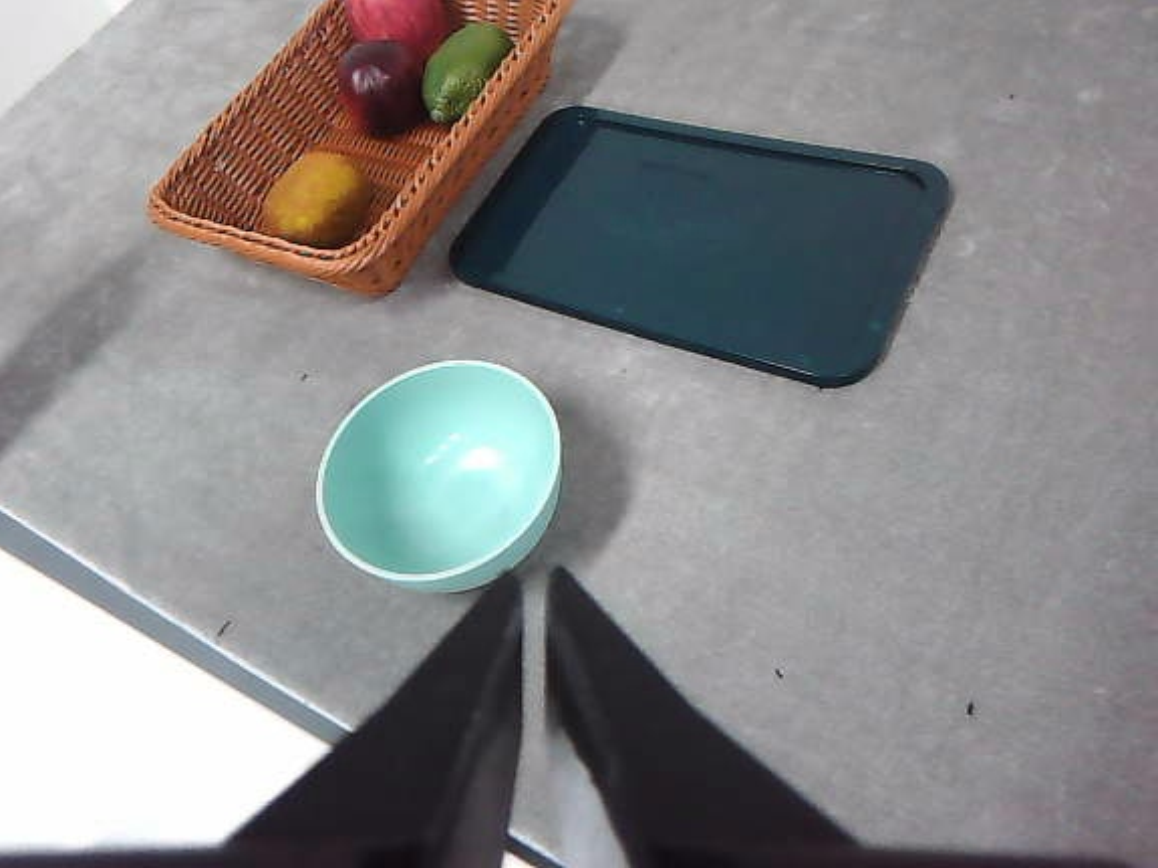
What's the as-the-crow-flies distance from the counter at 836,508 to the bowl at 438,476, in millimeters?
201 mm.

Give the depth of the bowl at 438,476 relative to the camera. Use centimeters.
48.2 cm.

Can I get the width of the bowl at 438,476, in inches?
4.7 in.

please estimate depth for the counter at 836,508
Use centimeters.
42.5 cm.

